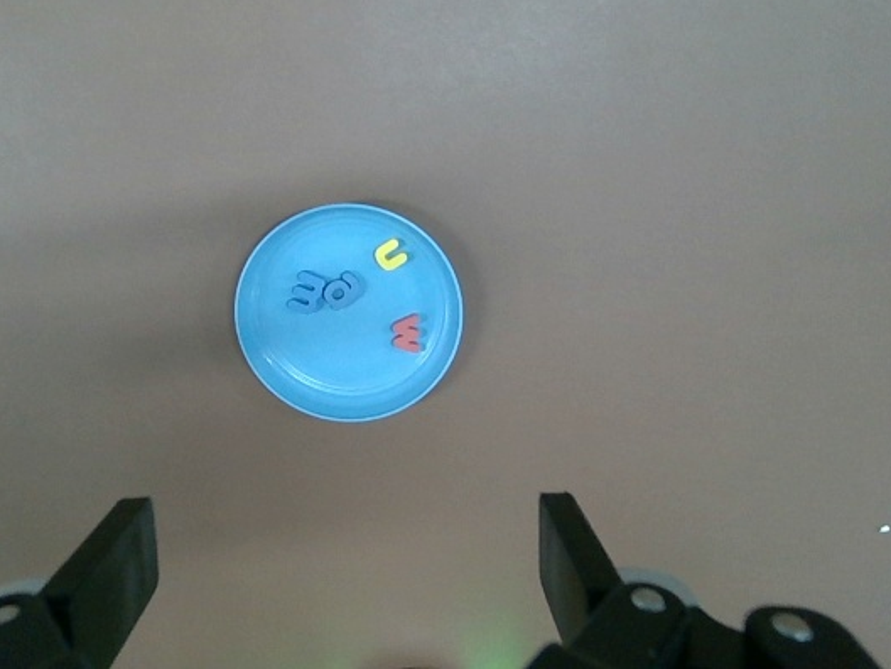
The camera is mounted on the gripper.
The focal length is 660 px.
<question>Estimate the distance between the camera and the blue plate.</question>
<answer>roughly 23.5 inches</answer>
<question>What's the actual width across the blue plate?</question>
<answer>roughly 7.8 inches</answer>
